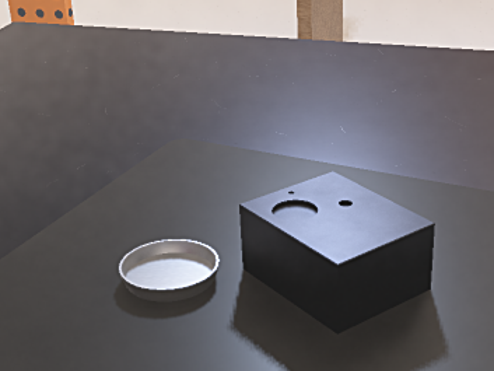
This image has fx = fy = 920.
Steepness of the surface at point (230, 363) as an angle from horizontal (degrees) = 0°
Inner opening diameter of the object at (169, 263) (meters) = 0.07 metres
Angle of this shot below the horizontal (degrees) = 26°
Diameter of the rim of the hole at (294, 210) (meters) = 0.03 metres
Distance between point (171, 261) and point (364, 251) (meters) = 0.18 metres
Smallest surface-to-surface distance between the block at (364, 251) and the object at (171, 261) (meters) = 0.02 metres
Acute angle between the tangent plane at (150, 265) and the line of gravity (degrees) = 89°
